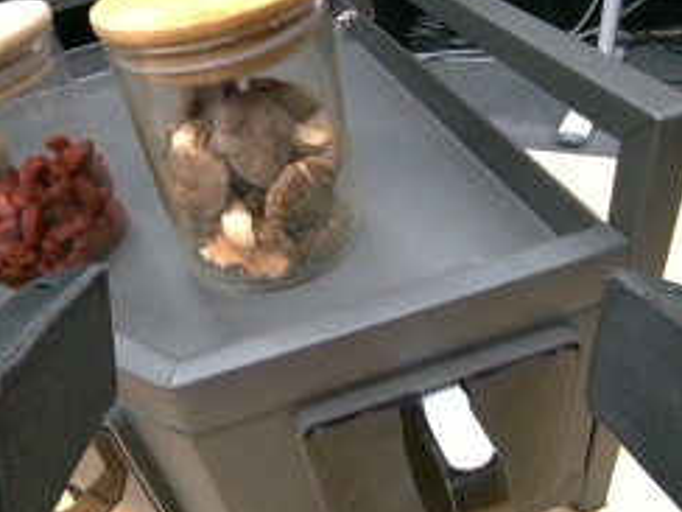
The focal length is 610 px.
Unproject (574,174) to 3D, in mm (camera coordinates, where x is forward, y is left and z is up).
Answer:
(428, -159, 56)

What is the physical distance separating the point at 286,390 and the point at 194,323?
48mm

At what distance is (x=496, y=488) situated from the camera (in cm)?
16.5

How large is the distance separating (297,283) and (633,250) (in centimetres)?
9.6

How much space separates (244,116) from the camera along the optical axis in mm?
160

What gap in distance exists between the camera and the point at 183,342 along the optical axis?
7.28 inches

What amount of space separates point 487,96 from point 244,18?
1.70 metres

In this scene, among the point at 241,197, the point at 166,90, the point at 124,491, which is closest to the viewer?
the point at 166,90

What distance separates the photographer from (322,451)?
0.17m

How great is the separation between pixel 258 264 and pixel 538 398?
93mm

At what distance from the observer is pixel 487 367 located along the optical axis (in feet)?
0.55

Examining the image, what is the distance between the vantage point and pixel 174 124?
16.1 cm

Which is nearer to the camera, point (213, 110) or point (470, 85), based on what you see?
point (213, 110)

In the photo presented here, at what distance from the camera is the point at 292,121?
6.55 inches

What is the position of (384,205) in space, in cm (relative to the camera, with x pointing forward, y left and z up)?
(22.3, -1.5, 1.8)

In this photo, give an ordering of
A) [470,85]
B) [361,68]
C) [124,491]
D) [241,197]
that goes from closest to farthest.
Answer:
[241,197] < [124,491] < [361,68] < [470,85]

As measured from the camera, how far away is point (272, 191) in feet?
0.58

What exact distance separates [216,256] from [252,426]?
5.6cm

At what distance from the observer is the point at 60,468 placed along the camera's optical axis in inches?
2.99

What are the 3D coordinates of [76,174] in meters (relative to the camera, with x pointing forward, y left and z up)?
(0.203, 0.091, 0.028)

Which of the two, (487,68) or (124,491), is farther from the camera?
(487,68)

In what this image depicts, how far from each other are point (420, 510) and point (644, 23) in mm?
1999

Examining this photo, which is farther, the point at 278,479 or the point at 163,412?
the point at 278,479
